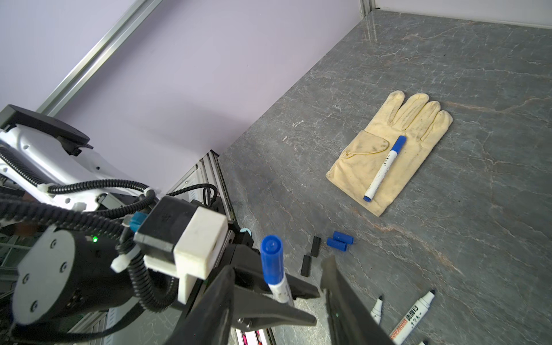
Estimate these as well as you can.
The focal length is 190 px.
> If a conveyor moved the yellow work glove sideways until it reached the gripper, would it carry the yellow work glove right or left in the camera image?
Left.
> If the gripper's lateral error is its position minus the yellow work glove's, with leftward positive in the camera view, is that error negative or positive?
Positive.
